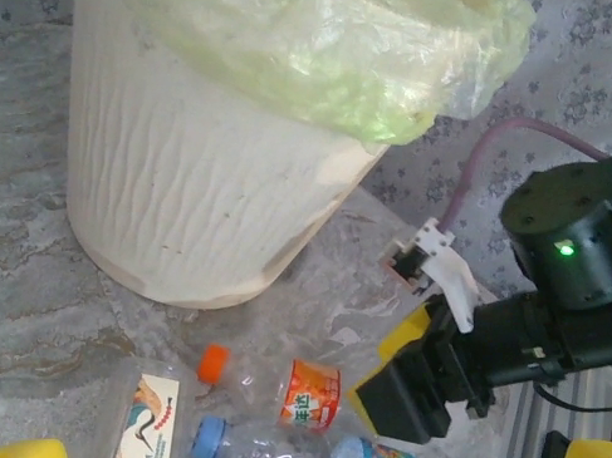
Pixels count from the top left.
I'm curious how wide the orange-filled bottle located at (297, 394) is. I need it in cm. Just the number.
5

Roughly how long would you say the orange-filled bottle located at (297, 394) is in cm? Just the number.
11

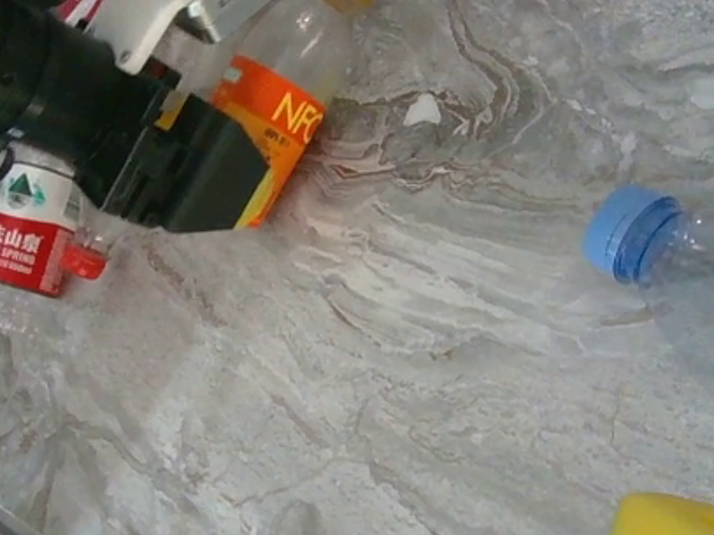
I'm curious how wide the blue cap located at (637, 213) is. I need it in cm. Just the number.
2

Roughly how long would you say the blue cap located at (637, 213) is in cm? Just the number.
3

